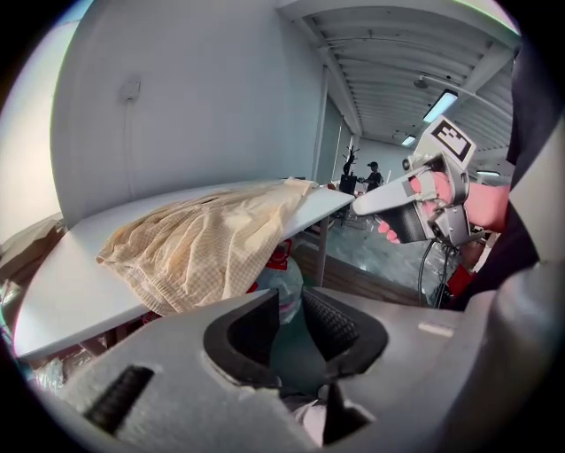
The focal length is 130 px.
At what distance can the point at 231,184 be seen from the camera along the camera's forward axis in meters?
0.70

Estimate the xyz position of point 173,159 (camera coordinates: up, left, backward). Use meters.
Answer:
(0.330, 0.541, -0.512)

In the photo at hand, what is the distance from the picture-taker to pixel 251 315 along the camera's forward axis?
0.245 feet

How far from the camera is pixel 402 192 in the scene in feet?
0.38

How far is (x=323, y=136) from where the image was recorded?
7.230 feet

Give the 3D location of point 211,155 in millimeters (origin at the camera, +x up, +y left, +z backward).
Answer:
(409, 413, -668)

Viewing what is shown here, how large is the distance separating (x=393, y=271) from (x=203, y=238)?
2.30 meters

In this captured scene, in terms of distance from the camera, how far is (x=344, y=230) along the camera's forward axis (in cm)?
261.6

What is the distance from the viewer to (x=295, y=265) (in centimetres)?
66.0

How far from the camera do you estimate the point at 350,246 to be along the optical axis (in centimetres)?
214.2

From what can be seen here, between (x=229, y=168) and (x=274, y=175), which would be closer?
(x=229, y=168)

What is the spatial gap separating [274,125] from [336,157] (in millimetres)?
2846

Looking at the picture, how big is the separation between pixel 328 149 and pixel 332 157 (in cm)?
40.1

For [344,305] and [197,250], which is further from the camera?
[197,250]

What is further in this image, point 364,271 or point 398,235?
point 364,271

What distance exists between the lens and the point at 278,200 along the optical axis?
0.43 meters

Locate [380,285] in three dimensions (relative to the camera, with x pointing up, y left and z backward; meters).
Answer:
(-0.686, -1.133, -1.271)

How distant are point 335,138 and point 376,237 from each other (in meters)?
2.47

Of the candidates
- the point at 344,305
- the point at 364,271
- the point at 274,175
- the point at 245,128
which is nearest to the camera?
the point at 344,305

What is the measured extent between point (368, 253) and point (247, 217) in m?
2.30

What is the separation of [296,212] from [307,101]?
5.450ft

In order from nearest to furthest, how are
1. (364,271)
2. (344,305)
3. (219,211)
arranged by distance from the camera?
(344,305)
(219,211)
(364,271)

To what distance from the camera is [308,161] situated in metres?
1.70
